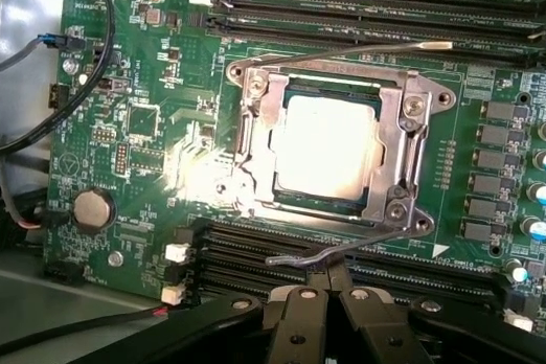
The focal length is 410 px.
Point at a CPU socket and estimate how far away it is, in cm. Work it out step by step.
Pixel: (330, 148)
Endpoints: (324, 227), (344, 61)
Span in the image = sqrt((344 - 324)**2 + (227 - 61)**2) = 167 px
Physical span ~ 7.5 cm
Distance from the camera = focal length * physical span / span in the image = 410 * 7.5 / 167 = 18.4 cm
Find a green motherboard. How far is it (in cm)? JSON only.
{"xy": [153, 137], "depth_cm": 20.4}
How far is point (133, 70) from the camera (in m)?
0.204
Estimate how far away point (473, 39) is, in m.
0.172
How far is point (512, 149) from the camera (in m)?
0.173
